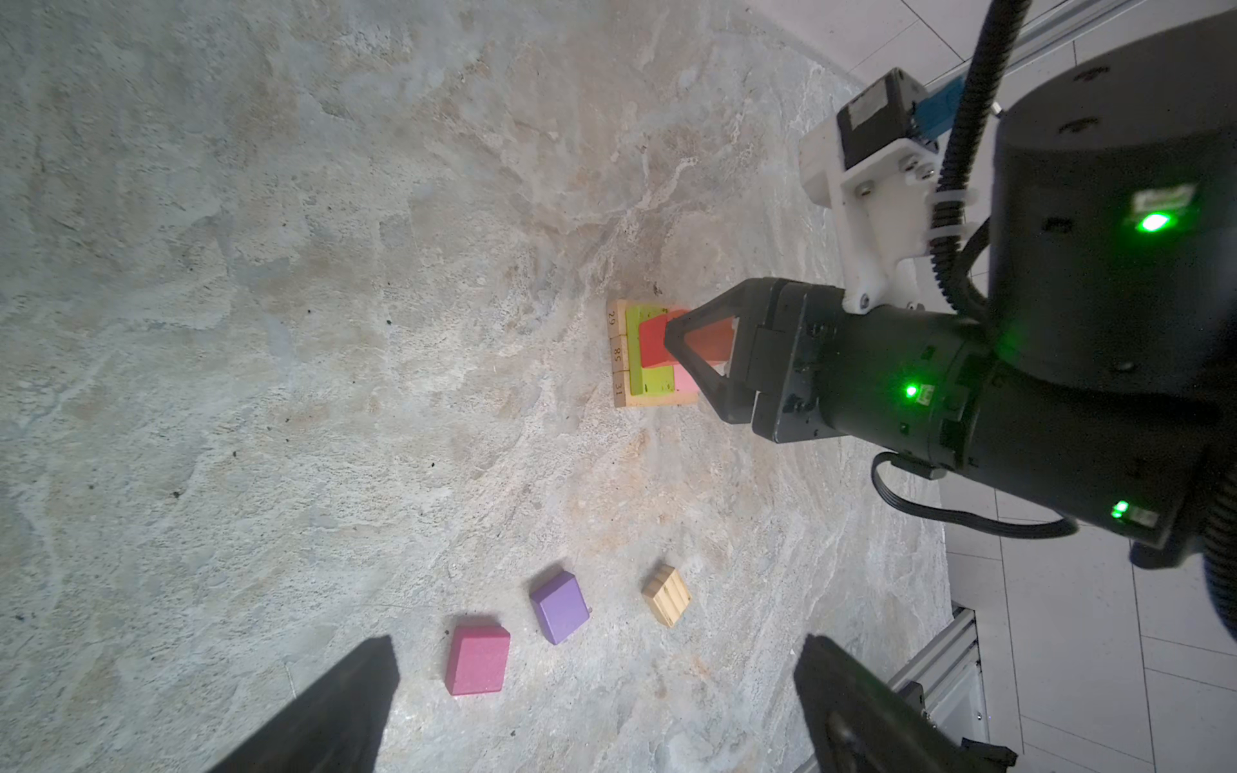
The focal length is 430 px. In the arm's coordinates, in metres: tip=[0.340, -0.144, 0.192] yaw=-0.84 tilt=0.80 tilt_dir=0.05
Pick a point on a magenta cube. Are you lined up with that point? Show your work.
Magenta cube: pixel (483, 642)
Spot straight below the gripper: (415, 546)
Offset right in the image ≈ 0.037 m
Offset up in the image ≈ -0.052 m
Image right, in the arm's axes = (cos(yaw), sin(yaw)) = (cos(-0.84), sin(-0.84)) = (0.667, -0.745)
Image up, in the arm's axes = (-sin(yaw), cos(yaw)) = (0.745, 0.667)
Move = offset right × image right + offset up × image up = 0.037 × (0.667, -0.745) + (-0.052) × (0.745, 0.667) = (-0.014, -0.062) m
Goal = tip + move = (0.340, -0.144) + (-0.014, -0.062) = (0.326, -0.206) m
Length of the move = √((-0.014)² + (-0.062)²) = 0.064 m
Lined up (within 0.02 m)? 0.064 ≥ 0.02, so no
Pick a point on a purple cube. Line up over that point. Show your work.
Purple cube: pixel (556, 600)
Spot straight below the gripper: (415, 546)
Offset right in the image ≈ 0.084 m
Offset up in the image ≈ -0.038 m
Image right, in the arm's axes = (cos(yaw), sin(yaw)) = (cos(-0.84), sin(-0.84)) = (0.667, -0.745)
Image up, in the arm's axes = (-sin(yaw), cos(yaw)) = (0.745, 0.667)
Move = offset right × image right + offset up × image up = 0.084 × (0.667, -0.745) + (-0.038) × (0.745, 0.667) = (0.028, -0.088) m
Goal = tip + move = (0.340, -0.144) + (0.028, -0.088) = (0.368, -0.232) m
Length of the move = √(0.028² + (-0.088)²) = 0.092 m
Lined up already (within 0.02 m)? 0.092 ≥ 0.02, so no
